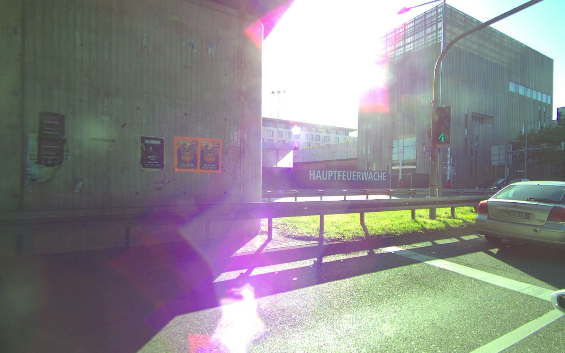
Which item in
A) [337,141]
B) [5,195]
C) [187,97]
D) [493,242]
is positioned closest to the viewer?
[5,195]

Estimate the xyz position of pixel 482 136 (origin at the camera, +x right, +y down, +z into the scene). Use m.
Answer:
(34.33, -7.09, 50.33)

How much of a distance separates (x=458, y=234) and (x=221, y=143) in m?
6.17

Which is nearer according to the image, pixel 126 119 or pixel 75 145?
pixel 75 145

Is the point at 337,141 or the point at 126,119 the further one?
the point at 337,141

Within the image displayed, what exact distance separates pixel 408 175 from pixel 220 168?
132 feet

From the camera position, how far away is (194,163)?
5805mm

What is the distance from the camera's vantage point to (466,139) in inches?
1879

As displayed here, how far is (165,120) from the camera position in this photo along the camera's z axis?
18.1 feet

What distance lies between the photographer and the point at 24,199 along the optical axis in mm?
4463

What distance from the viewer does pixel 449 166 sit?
38.9 metres

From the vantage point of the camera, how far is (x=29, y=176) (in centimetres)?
448

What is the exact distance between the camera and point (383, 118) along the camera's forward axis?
53.1m

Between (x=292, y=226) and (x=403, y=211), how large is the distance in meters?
4.46

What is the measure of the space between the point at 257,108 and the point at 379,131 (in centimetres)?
5100

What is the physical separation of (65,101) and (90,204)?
167 cm

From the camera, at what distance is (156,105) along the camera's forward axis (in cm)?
542

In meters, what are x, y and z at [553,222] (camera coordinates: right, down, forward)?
(4.70, 0.73, 5.06)

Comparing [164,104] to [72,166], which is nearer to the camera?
[72,166]

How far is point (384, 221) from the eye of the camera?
7.52 metres

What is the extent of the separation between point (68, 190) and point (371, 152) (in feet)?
181

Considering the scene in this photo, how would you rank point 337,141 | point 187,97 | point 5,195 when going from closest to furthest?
point 5,195, point 187,97, point 337,141

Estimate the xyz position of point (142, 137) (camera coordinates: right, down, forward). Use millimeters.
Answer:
(-2605, -716, 5295)
